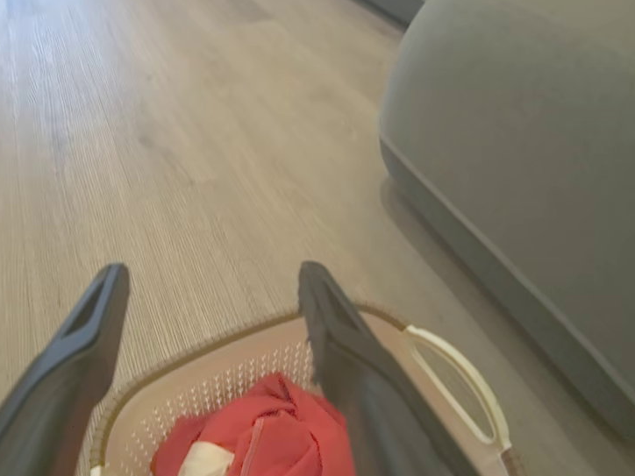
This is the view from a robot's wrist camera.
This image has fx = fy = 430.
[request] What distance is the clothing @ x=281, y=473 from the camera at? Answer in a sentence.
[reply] Along the camera's viewing axis, the clothing @ x=281, y=473 is 0.359 metres out.
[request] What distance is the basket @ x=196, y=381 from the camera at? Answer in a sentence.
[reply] Along the camera's viewing axis, the basket @ x=196, y=381 is 0.379 metres out.
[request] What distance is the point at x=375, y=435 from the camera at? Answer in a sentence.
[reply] Along the camera's viewing axis, the point at x=375, y=435 is 0.072 metres out.
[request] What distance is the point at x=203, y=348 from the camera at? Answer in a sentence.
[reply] Along the camera's viewing axis, the point at x=203, y=348 is 0.356 metres out.
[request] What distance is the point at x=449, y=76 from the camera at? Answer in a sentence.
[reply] Along the camera's viewing axis, the point at x=449, y=76 is 0.520 metres out.
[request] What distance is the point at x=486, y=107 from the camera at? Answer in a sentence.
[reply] Along the camera's viewing axis, the point at x=486, y=107 is 0.489 metres out.
